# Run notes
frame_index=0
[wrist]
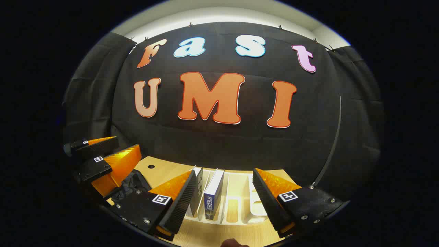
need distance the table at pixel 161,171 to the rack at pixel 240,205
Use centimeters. about 53 centimetres
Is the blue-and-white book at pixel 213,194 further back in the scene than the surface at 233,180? no
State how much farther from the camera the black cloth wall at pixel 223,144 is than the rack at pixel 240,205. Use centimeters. about 27 centimetres
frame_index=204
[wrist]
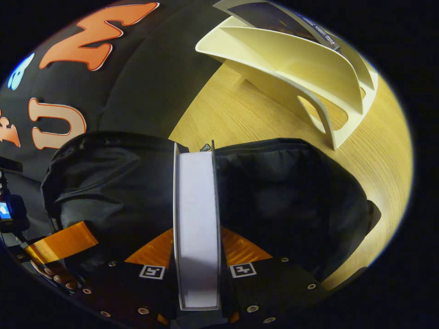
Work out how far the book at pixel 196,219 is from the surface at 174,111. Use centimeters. about 55 centimetres
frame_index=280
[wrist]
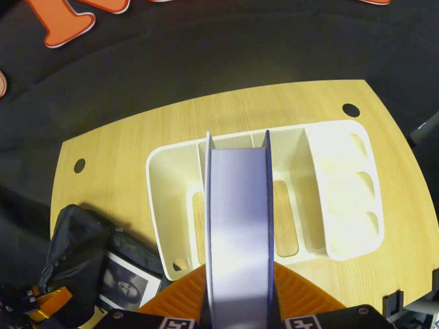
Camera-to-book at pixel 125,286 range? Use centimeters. about 35 centimetres
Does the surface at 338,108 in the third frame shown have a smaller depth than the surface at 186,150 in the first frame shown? yes
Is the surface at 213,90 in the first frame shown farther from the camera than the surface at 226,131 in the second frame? yes
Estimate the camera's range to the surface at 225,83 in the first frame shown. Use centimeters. about 51 centimetres
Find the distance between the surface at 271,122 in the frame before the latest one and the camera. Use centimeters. about 26 centimetres
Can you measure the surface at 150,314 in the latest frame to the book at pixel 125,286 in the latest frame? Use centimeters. about 40 centimetres
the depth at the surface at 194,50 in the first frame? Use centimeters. about 49 centimetres
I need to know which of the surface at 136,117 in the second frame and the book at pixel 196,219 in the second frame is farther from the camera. the surface at 136,117 in the second frame
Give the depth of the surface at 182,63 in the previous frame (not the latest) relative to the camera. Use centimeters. about 37 centimetres
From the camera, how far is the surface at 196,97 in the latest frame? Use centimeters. about 58 centimetres
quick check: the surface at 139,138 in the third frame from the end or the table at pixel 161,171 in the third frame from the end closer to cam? the table at pixel 161,171 in the third frame from the end
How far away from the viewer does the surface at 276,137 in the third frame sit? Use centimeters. about 31 centimetres
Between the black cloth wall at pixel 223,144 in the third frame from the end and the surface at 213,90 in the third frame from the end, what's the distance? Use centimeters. about 34 centimetres
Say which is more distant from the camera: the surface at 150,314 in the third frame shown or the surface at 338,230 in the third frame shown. the surface at 338,230 in the third frame shown
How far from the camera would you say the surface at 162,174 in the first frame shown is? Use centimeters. about 57 centimetres
